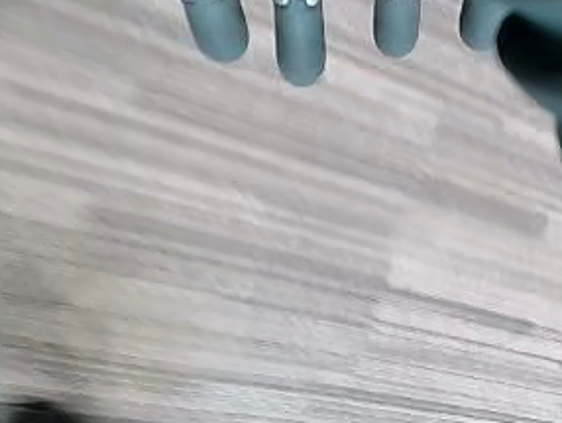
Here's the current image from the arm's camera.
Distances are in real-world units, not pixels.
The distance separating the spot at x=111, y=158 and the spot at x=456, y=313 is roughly 42.9 centimeters.
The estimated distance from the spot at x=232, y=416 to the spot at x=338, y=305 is 15.9 centimeters.
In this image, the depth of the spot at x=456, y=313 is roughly 71.9 centimeters.
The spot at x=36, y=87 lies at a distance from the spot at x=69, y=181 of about 8.5 centimeters.
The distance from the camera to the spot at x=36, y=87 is 55.8 centimeters.
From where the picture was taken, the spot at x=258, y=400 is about 67.6 centimeters away.
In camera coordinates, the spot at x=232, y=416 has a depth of 67.2 centimeters.
